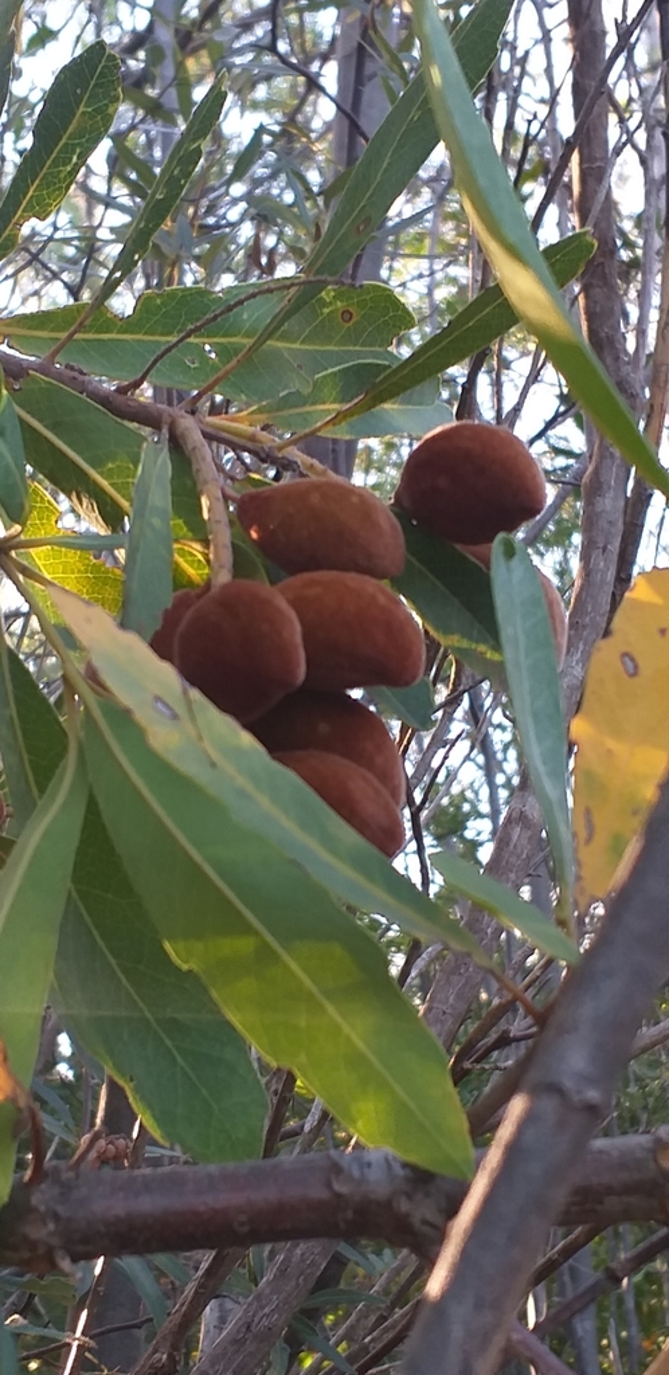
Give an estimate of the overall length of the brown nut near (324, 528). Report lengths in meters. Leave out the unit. 0.039
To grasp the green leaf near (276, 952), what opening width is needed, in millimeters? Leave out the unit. 29
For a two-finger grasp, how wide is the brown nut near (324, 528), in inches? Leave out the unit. 0.8
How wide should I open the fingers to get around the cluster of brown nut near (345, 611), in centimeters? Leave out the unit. 7.6
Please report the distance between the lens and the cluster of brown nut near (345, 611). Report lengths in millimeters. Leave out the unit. 400
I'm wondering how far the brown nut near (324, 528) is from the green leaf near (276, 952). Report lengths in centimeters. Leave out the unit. 11.0
